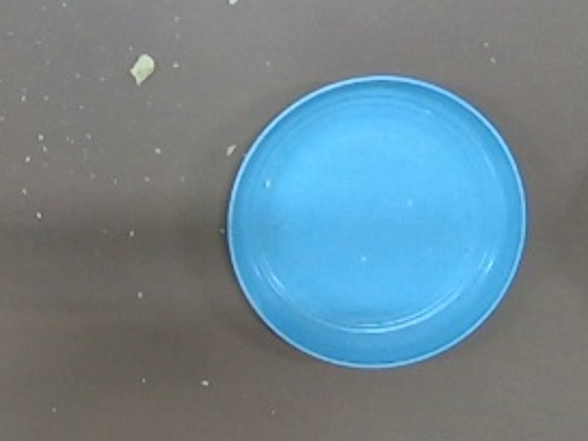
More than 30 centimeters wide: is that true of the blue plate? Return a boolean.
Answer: False
